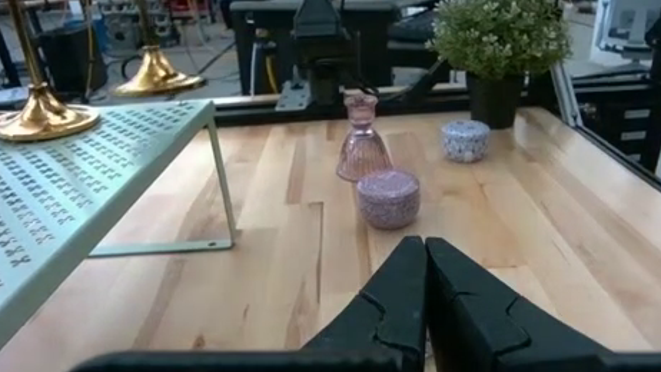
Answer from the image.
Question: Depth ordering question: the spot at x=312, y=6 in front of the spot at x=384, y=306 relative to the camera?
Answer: No

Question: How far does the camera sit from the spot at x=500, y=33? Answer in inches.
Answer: Roughly 21.2 inches

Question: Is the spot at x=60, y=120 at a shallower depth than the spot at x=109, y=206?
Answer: No

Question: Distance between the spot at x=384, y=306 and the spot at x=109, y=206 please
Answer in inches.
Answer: Roughly 7.9 inches

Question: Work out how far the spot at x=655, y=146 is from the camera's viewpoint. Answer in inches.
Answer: Roughly 27.3 inches

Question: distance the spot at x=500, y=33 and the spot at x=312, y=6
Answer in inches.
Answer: Roughly 10.5 inches

